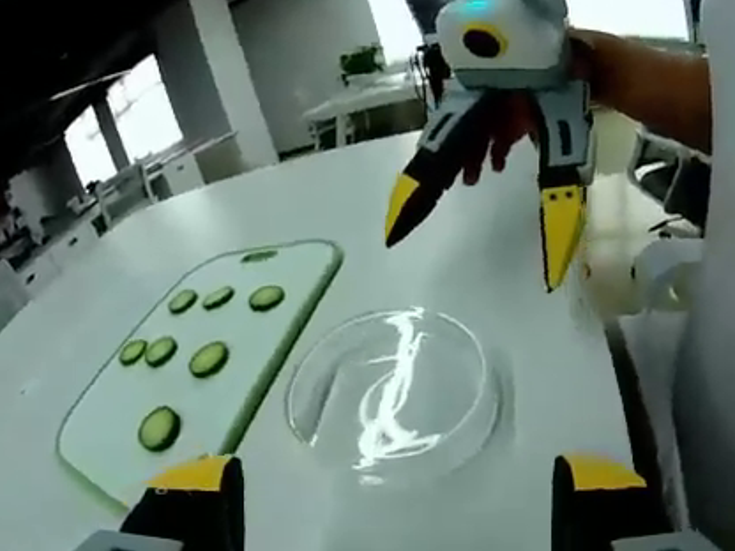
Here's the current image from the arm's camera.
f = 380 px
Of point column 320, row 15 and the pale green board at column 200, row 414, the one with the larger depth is point column 320, row 15.
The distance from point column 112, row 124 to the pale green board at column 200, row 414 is 6.7 m.
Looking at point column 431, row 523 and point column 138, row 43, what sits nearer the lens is point column 431, row 523.
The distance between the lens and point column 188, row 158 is 2.9 m.
